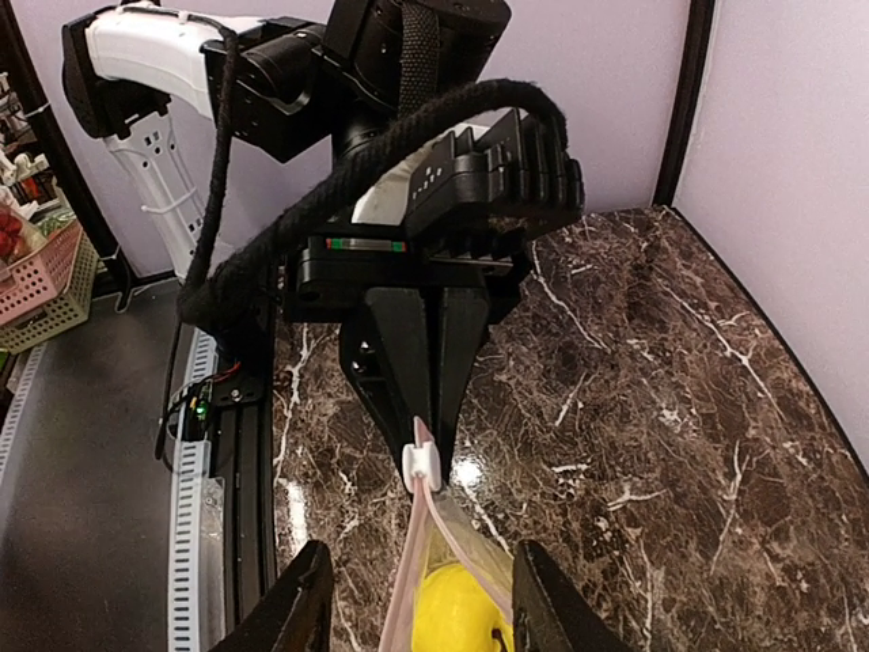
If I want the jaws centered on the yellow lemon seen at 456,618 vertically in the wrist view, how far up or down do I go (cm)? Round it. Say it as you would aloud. fourteen centimetres down
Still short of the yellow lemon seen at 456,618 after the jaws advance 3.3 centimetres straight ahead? yes
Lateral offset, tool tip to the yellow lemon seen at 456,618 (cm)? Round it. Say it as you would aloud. two centimetres to the right
